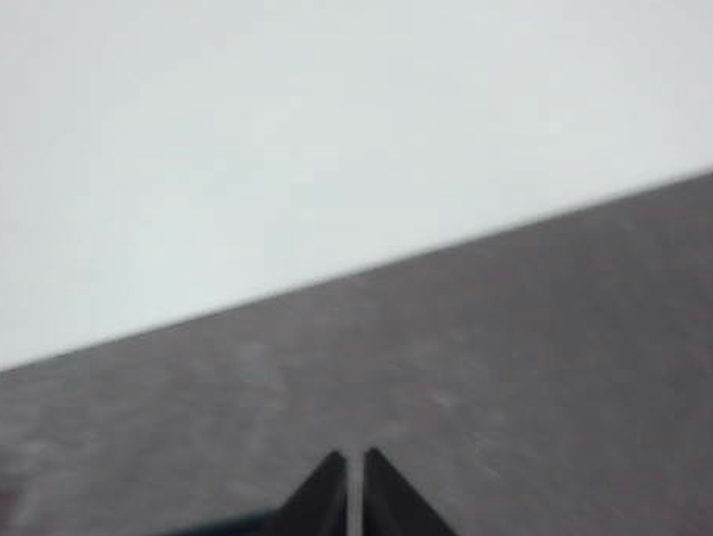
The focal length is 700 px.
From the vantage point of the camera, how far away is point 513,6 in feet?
2.215

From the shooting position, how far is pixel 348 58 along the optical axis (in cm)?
70.8

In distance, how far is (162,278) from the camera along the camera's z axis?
82.6 cm

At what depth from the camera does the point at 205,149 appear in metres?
0.759

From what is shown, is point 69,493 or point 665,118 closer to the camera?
point 69,493

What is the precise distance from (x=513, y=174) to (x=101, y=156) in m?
0.443

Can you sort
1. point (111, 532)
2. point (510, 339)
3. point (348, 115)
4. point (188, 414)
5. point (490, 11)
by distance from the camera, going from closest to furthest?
1. point (111, 532)
2. point (510, 339)
3. point (188, 414)
4. point (490, 11)
5. point (348, 115)

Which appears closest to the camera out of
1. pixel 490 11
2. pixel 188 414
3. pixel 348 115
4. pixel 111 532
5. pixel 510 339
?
pixel 111 532

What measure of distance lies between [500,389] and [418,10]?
37.9cm

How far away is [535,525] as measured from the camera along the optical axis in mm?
392

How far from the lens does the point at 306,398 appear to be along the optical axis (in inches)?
23.23

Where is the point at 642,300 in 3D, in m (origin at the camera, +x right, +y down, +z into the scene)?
(0.227, 0.026, 0.558)

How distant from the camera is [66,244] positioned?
0.816 meters

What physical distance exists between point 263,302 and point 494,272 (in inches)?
10.74

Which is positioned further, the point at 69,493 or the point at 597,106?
the point at 597,106

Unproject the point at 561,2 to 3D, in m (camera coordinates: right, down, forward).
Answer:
(0.190, -0.246, 0.669)

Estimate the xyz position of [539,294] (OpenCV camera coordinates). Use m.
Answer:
(0.162, 0.024, 0.619)

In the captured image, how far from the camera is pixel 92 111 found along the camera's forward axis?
0.753 meters

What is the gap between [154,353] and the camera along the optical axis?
0.775 metres

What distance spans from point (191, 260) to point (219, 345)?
0.419 feet

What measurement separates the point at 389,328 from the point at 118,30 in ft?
1.327

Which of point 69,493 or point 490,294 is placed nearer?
point 69,493

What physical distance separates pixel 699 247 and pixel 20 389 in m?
0.725
